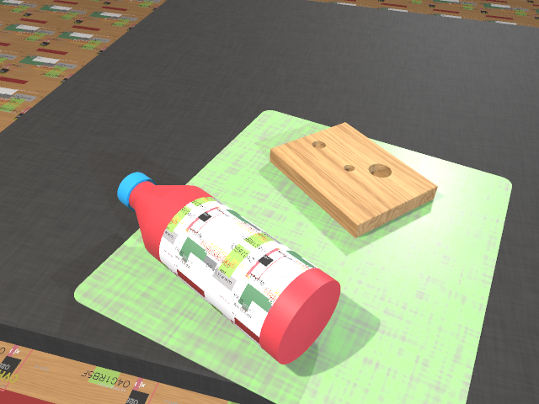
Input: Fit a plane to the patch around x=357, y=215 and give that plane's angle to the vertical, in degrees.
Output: 90
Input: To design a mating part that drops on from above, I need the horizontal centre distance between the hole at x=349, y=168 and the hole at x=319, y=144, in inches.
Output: 2
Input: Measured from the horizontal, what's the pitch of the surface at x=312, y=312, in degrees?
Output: 90
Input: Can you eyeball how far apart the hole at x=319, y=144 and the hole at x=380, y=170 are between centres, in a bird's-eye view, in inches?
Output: 3
